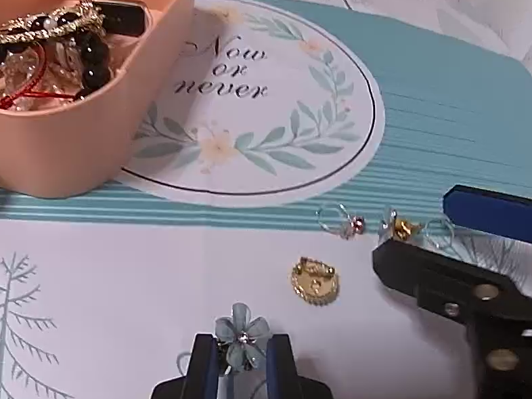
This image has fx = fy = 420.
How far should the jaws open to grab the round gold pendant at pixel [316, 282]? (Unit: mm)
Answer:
21 millimeters
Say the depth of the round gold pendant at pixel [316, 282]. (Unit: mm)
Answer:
165 millimeters
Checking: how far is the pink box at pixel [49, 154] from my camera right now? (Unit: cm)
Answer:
14.6 centimeters
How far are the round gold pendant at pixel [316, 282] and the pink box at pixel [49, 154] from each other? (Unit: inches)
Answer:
4.6 inches
